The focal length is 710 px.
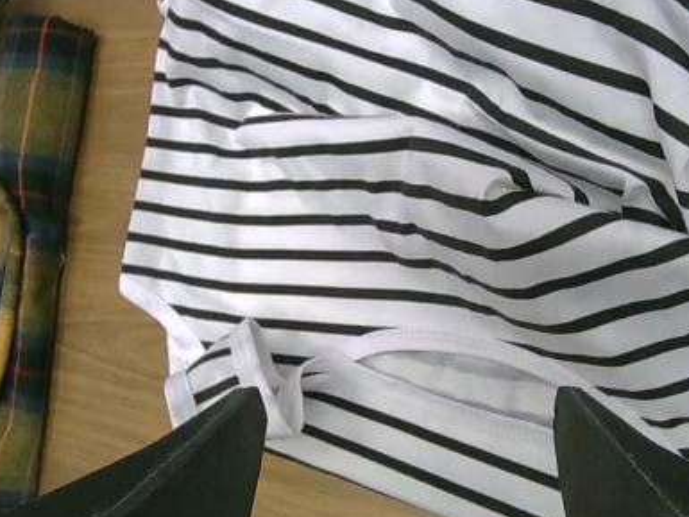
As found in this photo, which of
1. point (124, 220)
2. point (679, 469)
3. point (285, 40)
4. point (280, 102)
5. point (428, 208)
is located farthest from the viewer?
point (124, 220)

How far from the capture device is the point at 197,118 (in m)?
0.405

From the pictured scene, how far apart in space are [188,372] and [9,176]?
0.188 m

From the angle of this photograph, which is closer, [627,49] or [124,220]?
[627,49]

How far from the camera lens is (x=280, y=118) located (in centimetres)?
36.6

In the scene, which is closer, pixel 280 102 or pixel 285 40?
pixel 285 40

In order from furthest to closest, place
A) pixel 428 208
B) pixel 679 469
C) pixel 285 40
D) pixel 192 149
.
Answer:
pixel 192 149 → pixel 285 40 → pixel 428 208 → pixel 679 469

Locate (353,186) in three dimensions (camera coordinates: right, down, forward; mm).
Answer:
(5, -33, 332)

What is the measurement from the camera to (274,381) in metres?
0.343

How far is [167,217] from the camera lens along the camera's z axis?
414mm

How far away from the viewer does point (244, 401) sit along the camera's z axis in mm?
137

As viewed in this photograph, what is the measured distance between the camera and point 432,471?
1.027 ft

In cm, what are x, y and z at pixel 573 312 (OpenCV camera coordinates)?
(7.9, 1.8, 23.5)

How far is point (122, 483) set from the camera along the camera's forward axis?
96 millimetres

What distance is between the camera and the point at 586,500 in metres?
0.111

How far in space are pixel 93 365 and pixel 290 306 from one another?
0.156 m

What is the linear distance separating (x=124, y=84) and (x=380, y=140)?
0.228 meters

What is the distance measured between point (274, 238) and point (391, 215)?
0.089 metres

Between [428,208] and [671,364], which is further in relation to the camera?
[428,208]

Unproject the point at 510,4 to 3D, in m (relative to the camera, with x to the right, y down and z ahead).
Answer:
(0.061, -0.092, 0.257)

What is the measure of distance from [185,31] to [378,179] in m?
0.141

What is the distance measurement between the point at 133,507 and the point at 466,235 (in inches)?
7.12

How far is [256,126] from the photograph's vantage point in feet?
1.251
